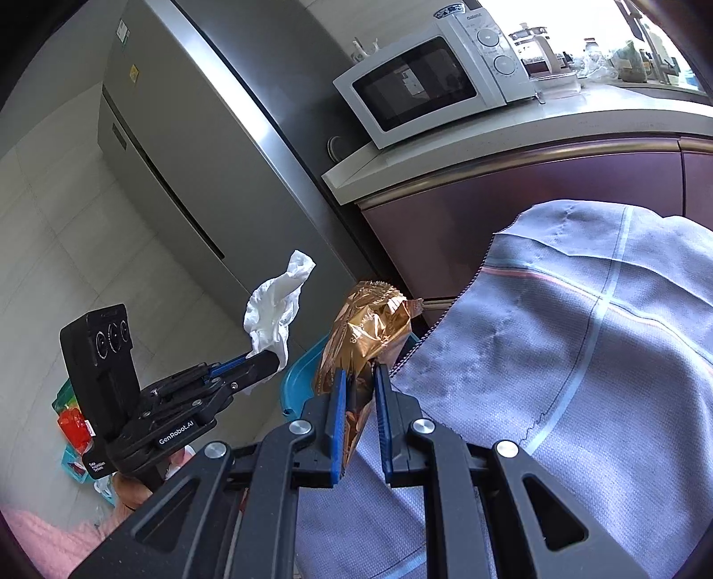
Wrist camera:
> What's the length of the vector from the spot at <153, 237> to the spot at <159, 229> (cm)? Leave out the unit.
11.1
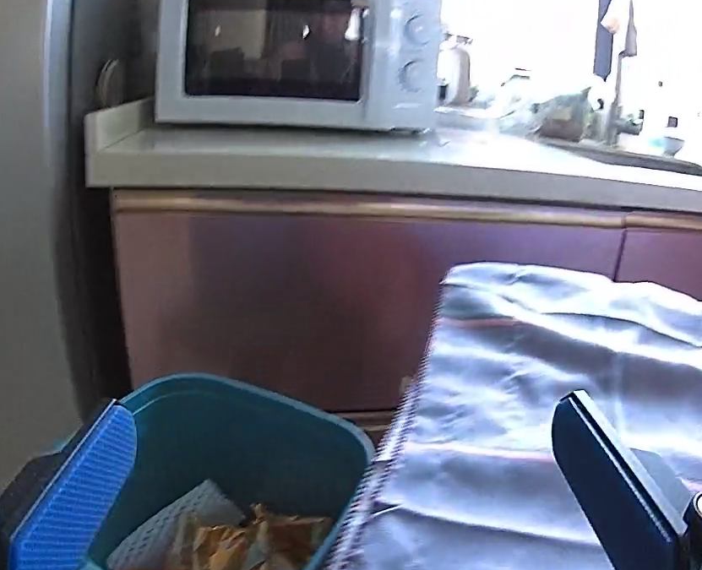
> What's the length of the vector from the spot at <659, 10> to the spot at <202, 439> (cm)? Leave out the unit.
171.0
